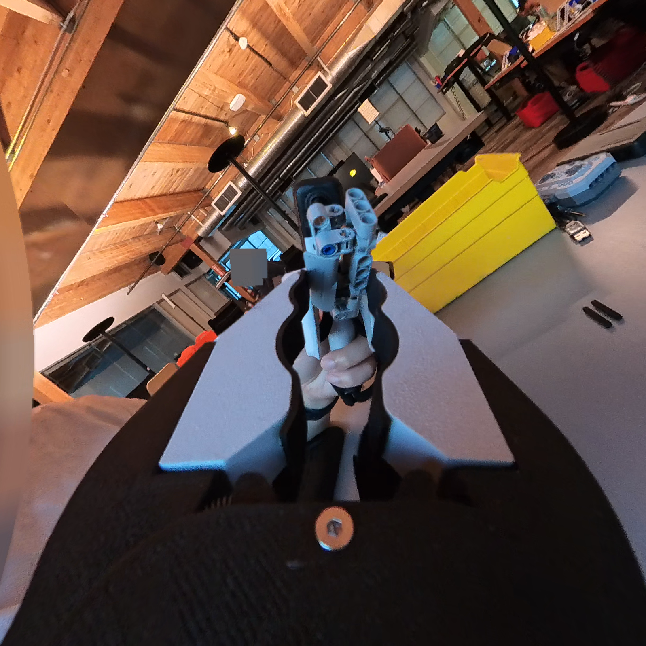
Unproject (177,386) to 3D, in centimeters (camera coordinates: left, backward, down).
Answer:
(3.5, -8.3, 1.5)

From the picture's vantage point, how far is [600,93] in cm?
264.1

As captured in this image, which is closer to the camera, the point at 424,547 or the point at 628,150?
the point at 424,547

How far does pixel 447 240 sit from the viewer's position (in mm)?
396

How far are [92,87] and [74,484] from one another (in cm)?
335.5

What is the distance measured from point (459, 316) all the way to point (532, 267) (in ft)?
0.323

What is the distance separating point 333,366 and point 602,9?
310.0 centimetres

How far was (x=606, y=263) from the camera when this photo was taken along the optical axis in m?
0.272

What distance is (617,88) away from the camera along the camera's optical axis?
2432mm

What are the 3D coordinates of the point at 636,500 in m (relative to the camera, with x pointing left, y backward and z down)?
(-0.151, -0.155, 0.085)

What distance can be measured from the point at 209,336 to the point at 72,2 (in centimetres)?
257.6

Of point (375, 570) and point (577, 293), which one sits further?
point (577, 293)

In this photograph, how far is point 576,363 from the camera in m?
0.228

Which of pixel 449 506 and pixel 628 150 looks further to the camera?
pixel 628 150

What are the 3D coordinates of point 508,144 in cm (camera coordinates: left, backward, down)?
(-241.2, -393.8, -232.8)

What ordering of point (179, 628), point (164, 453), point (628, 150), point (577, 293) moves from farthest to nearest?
point (628, 150), point (577, 293), point (164, 453), point (179, 628)

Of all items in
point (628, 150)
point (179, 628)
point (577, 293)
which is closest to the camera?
point (179, 628)

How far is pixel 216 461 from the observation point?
0.219 ft

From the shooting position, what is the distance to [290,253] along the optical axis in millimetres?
3840

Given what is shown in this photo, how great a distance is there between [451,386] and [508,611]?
0.138ft

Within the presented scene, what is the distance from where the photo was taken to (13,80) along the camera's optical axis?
2.585m

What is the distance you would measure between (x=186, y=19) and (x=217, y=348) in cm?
314.6

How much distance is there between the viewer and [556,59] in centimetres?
283.8
